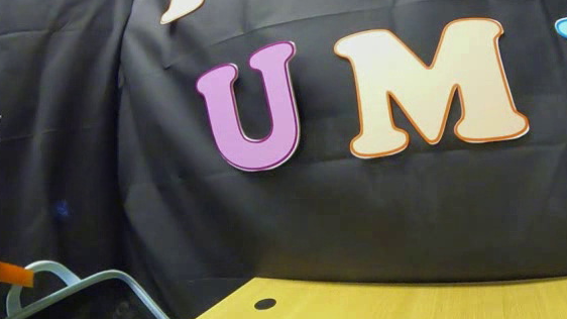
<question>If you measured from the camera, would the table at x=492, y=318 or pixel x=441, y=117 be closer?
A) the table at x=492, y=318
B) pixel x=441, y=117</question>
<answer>A</answer>
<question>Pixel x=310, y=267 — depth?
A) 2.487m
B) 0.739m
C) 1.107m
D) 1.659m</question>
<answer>B</answer>
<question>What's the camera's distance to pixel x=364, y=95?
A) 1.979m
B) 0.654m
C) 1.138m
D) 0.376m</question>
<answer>B</answer>
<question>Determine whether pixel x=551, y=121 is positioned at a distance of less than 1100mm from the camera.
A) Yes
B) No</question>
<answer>A</answer>
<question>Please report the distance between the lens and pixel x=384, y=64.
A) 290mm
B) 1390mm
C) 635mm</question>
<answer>C</answer>
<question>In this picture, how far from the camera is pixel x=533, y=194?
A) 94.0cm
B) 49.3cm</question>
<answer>B</answer>
